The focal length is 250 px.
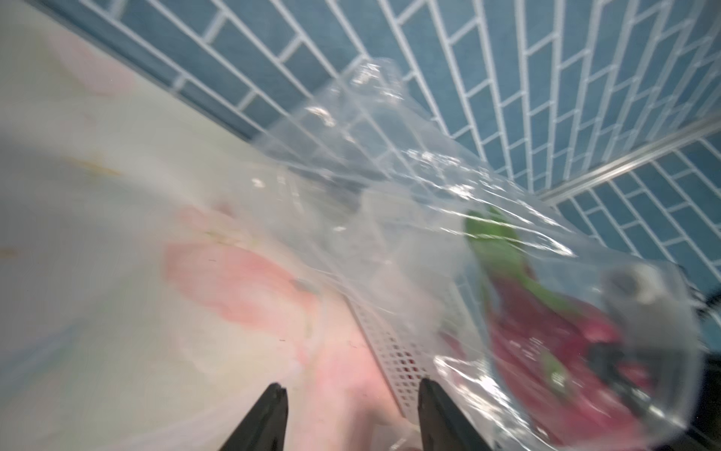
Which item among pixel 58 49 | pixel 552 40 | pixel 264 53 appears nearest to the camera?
pixel 58 49

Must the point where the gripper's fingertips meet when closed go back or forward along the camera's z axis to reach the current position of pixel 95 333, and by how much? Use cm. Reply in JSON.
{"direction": "forward", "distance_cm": 5.5}

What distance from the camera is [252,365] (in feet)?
0.723

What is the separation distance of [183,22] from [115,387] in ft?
0.939

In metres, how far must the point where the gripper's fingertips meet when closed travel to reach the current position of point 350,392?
0.241

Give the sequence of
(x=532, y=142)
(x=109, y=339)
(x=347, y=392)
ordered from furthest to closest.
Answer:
(x=532, y=142), (x=347, y=392), (x=109, y=339)

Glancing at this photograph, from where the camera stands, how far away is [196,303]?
0.667 ft

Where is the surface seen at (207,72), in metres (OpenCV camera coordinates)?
(-0.158, -0.173, 0.275)

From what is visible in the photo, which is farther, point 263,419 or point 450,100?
point 450,100

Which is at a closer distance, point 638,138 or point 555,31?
point 555,31

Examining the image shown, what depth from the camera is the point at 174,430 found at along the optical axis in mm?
162

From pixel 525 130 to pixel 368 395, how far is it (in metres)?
0.496

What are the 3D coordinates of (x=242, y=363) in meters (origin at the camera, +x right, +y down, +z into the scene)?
(-0.093, 0.096, 0.214)

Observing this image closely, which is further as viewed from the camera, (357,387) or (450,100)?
(450,100)

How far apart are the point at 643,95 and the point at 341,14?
55.6 cm

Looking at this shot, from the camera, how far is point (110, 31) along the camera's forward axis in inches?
9.00

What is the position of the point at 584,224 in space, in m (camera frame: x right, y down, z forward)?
(0.583, -0.040, 0.632)

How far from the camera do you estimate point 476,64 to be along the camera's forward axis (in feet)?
1.093

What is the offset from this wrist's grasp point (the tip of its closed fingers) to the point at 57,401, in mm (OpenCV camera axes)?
(-153, 27, 34)

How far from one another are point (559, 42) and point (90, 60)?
51.5 cm

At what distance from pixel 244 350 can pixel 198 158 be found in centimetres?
18.4

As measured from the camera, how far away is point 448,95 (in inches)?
14.34

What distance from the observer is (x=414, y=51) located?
0.995ft

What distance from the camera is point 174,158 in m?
0.237

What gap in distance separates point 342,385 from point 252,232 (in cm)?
19.6

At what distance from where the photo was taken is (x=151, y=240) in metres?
0.195

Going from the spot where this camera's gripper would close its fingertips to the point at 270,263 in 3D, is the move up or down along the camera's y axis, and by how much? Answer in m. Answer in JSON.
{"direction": "up", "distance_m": 0.028}
